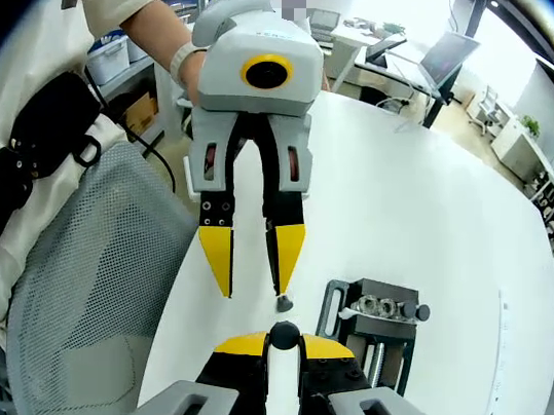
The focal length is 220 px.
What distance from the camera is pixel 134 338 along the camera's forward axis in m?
0.208

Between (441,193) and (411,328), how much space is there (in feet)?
1.019

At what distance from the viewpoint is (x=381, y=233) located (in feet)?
0.977

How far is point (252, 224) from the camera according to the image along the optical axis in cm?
29.4

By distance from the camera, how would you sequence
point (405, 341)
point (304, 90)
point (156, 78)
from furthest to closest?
point (156, 78)
point (405, 341)
point (304, 90)

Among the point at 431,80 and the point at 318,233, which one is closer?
the point at 318,233

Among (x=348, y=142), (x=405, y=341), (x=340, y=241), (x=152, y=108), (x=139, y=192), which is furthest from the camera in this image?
(x=152, y=108)

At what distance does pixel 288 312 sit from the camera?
0.760ft

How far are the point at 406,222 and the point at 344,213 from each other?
11.2 centimetres

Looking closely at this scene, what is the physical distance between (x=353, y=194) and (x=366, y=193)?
0.026 metres

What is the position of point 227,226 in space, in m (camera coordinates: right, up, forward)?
(-0.031, -0.012, 0.133)

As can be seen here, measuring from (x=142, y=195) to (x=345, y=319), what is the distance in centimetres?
27.7

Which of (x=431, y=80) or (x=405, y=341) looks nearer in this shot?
(x=405, y=341)

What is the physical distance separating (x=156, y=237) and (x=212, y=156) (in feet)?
0.574

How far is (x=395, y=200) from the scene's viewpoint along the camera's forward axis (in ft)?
1.103

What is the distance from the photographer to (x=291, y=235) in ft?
0.462

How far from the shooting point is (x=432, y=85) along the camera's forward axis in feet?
1.449

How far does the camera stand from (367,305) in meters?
0.194

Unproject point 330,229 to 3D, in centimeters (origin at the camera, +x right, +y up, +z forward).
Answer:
(7.5, -3.0, 29.7)

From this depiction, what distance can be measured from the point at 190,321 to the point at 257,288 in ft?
0.301

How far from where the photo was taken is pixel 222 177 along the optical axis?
136mm

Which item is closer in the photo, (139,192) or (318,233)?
(139,192)

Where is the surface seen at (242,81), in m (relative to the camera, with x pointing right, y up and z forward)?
(-0.020, 0.073, 0.109)
